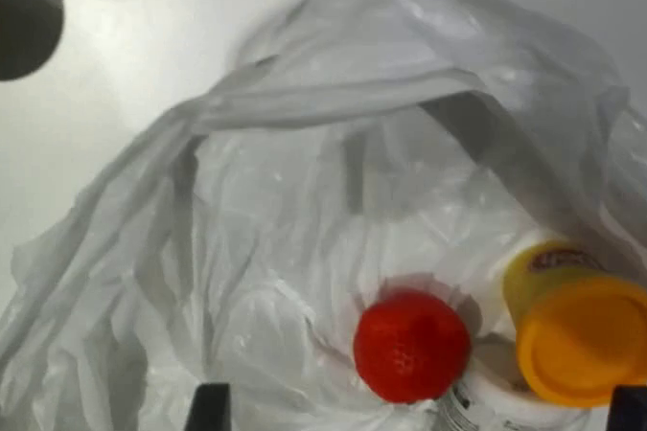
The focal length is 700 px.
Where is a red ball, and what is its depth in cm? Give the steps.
Location: (411, 337)
Opposite edges: (369, 307), (449, 387)
Apparent span = √((449 - 369)² + (387 - 307)²) = 113 px
Real span ≈ 4.4 cm
Depth = focal length × real span / apparent span = 700 × 4.4 / 113 = 27.3 cm
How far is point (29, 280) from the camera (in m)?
0.253
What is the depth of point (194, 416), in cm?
13.8
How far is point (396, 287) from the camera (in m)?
0.289
